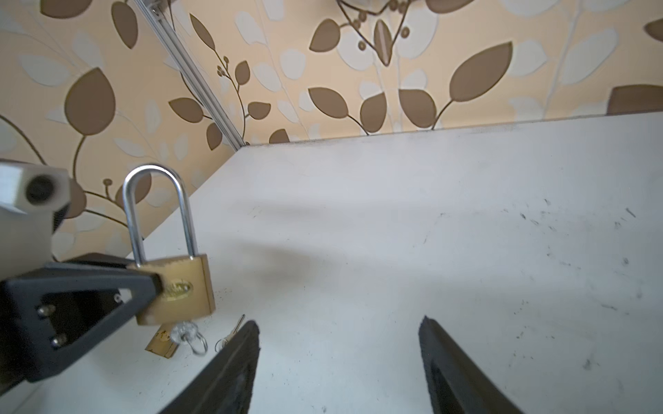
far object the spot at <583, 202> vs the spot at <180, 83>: The spot at <180, 83>.
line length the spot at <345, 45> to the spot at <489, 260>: 46.2 cm.
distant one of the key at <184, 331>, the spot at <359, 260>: The spot at <359, 260>.
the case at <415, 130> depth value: Case not found.
